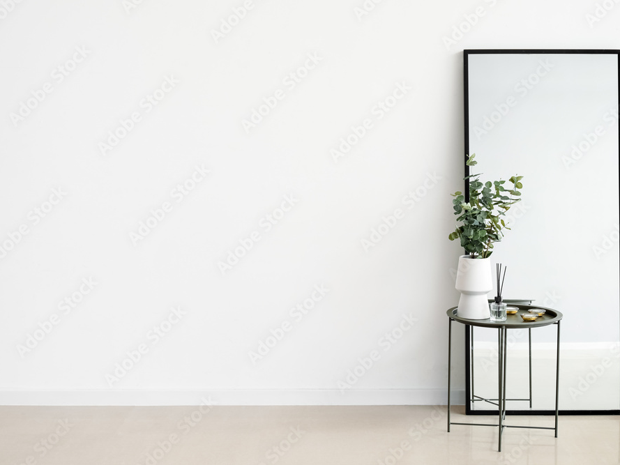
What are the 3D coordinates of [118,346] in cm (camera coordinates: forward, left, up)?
(305, 111, -66)

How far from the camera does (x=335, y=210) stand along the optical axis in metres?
2.96

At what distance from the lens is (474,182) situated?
8.52 feet

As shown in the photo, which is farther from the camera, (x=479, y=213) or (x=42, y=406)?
(x=42, y=406)

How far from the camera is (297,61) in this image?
2.93 meters

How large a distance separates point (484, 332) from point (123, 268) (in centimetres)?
208

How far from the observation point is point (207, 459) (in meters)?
2.41

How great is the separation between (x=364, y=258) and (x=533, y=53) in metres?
1.46

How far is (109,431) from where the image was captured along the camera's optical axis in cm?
271

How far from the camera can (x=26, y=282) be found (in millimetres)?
3063

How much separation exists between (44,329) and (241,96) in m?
1.77

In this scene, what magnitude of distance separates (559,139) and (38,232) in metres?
2.99

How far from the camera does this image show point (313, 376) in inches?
119

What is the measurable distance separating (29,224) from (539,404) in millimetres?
3048

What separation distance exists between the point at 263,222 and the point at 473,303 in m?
1.23

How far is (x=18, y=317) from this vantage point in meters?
3.07

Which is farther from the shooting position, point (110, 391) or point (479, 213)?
point (110, 391)

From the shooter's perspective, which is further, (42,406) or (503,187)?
(42,406)

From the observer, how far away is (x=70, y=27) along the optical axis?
9.79ft

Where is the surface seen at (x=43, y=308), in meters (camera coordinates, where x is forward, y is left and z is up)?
(3.07, 1.55, -0.44)

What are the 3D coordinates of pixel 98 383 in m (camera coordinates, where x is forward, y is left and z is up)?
(3.06, 1.23, -0.88)
